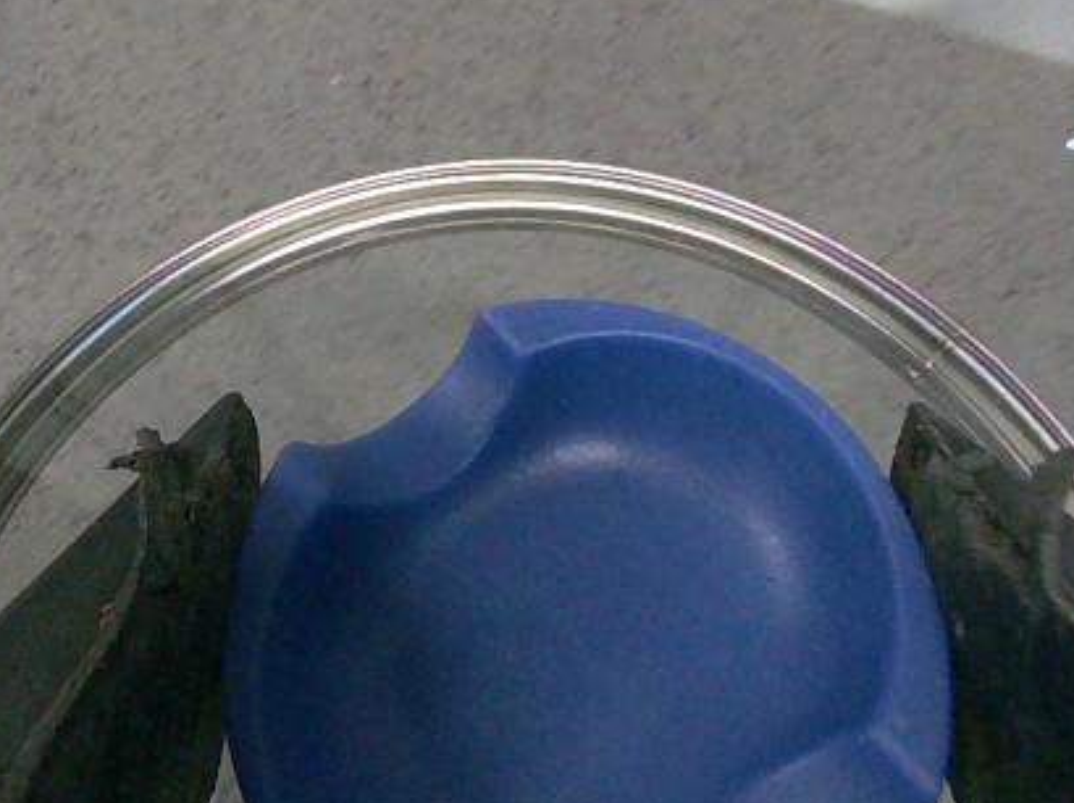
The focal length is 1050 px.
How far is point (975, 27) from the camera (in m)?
0.381
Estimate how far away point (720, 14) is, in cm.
37.8
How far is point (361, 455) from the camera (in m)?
0.094
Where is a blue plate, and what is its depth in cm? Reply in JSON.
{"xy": [605, 610], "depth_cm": 9.2}
